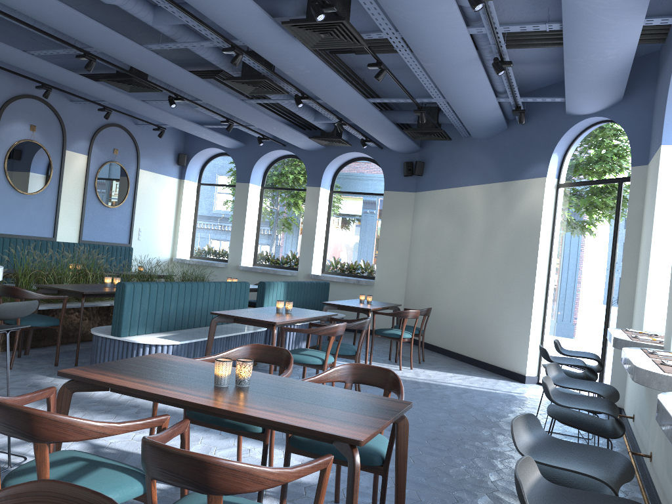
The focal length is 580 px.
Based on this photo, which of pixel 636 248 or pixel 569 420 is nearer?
pixel 569 420

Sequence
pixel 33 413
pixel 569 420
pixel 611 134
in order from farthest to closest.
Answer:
pixel 611 134
pixel 569 420
pixel 33 413

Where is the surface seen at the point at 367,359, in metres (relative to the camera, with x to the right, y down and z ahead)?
(0.40, 1.38, 7.48)

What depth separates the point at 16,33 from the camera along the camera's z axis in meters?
7.77

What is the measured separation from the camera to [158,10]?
19.4ft

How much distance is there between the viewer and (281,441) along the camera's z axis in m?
4.25

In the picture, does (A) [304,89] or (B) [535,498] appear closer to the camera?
(B) [535,498]

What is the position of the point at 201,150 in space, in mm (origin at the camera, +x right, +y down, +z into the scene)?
(-2867, -2156, 12373)

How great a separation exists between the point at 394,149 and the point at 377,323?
3.18 meters

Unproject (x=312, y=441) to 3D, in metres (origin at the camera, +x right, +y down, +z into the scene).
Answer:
(-0.12, 0.94, 2.88)

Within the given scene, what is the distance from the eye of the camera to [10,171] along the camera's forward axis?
8.78 metres

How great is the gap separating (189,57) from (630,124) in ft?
18.5

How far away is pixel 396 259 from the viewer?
10644 mm

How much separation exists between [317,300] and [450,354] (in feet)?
7.37

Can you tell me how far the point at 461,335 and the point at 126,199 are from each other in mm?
6706

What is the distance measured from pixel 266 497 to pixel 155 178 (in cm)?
958

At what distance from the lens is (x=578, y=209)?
724cm

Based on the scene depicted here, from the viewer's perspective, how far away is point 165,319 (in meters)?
5.82

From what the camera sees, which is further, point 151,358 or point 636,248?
point 636,248

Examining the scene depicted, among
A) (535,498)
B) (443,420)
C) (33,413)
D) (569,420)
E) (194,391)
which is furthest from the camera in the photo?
(443,420)

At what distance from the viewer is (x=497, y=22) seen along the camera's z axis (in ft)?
16.1

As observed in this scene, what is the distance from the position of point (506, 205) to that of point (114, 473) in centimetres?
696

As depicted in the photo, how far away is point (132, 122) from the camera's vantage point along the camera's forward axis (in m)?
11.1
